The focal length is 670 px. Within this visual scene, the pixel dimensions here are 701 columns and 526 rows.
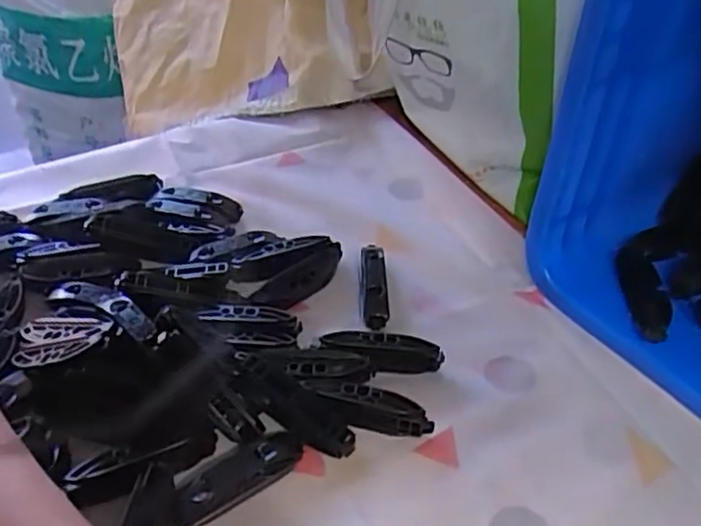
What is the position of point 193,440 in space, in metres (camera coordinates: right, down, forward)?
(-0.087, 0.098, 0.371)

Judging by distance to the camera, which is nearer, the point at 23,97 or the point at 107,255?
the point at 107,255

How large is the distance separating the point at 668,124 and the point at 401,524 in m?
0.314

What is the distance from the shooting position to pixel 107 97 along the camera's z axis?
3.180 feet

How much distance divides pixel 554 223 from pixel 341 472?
0.214 meters

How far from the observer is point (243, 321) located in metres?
0.427

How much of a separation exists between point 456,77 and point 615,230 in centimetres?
15.9

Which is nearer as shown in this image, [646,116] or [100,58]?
[646,116]

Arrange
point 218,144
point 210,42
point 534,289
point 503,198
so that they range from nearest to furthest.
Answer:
point 534,289 → point 503,198 → point 218,144 → point 210,42

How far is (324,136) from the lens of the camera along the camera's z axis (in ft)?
2.015

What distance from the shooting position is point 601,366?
42.1cm

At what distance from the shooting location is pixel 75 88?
971mm

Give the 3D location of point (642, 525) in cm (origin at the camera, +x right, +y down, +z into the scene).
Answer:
(15.1, 13.6, 34.8)

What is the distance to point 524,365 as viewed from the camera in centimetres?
42.6

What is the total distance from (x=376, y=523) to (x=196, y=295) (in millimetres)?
185

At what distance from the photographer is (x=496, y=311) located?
0.460 metres

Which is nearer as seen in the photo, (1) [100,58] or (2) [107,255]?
(2) [107,255]

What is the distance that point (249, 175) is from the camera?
0.568m

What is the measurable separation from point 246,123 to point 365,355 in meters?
0.305

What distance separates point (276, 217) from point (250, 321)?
12.9 cm

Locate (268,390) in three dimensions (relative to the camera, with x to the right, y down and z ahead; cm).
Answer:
(-4.6, 7.2, 37.7)

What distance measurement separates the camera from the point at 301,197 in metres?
0.553

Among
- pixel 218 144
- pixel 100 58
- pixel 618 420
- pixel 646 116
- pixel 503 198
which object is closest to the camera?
pixel 618 420
